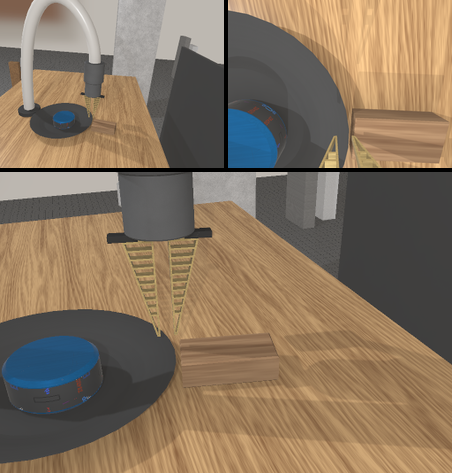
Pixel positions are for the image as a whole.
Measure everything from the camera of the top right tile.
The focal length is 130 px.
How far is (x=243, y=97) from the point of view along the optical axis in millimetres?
143

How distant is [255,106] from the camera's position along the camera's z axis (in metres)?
0.130

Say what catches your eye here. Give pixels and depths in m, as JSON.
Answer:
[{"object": "block", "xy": [399, 134], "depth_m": 0.134}, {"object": "plate", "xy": [271, 80], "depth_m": 0.141}, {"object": "can", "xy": [238, 142], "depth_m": 0.116}]

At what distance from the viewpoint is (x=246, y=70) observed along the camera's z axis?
13.7cm

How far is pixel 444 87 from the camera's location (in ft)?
0.509

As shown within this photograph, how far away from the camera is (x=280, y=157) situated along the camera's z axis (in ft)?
0.526

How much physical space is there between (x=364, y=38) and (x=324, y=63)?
50 mm

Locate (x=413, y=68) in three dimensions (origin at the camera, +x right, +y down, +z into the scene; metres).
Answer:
(0.080, -0.017, 0.149)

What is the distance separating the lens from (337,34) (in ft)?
0.454

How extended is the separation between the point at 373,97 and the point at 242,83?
5.86 inches

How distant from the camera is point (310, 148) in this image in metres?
0.155

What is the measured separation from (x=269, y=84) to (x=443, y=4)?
0.197 meters

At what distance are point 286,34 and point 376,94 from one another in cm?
11.3

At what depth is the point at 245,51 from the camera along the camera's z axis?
12.7 cm

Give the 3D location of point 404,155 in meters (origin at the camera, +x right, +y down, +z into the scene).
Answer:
(0.067, 0.074, 0.139)
